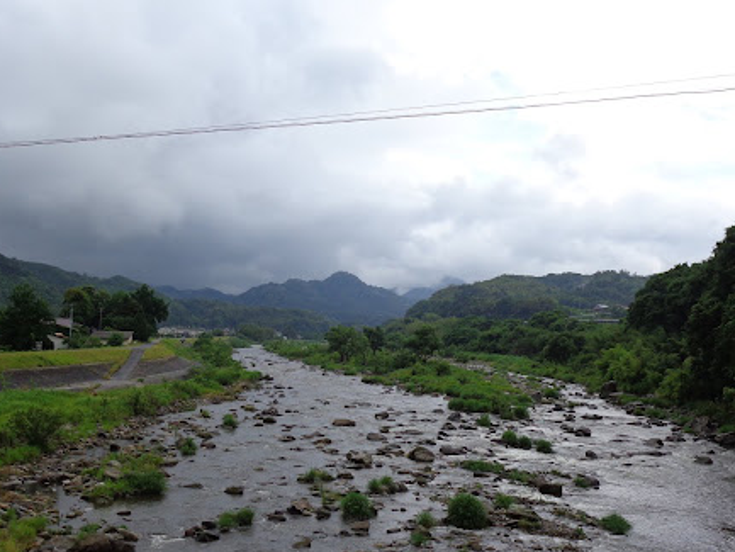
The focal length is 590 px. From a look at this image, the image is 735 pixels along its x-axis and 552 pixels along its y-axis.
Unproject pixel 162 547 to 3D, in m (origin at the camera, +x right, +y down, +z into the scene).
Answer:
(-5.16, 6.84, 14.43)

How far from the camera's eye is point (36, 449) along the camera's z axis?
22.5 meters

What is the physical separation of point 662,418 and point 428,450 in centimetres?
2057

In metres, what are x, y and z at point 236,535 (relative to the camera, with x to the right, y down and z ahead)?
(-3.54, 7.05, 15.61)

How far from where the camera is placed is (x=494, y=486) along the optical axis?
2153cm

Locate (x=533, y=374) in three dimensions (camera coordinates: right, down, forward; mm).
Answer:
(20026, 12009, 71053)

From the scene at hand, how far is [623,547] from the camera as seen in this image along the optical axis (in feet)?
51.8

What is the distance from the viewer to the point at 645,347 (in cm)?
5584

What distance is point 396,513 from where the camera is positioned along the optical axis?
18052mm

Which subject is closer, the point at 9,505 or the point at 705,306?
the point at 9,505

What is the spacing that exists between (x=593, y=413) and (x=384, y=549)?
31.0m

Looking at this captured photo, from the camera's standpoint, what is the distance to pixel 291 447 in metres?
27.7

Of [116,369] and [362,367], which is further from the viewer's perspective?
[362,367]

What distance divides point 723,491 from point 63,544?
21893mm

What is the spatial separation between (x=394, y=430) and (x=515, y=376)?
128 feet

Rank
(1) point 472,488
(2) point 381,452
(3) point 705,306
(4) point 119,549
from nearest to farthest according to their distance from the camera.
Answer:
1. (4) point 119,549
2. (1) point 472,488
3. (2) point 381,452
4. (3) point 705,306

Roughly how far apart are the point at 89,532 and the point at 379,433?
18.5 metres

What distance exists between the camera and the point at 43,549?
1363cm

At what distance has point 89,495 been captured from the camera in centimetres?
1815

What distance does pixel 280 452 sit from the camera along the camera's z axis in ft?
87.1

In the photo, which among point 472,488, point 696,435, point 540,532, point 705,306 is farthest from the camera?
point 705,306

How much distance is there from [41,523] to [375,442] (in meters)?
17.2

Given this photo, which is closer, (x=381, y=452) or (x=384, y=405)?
(x=381, y=452)
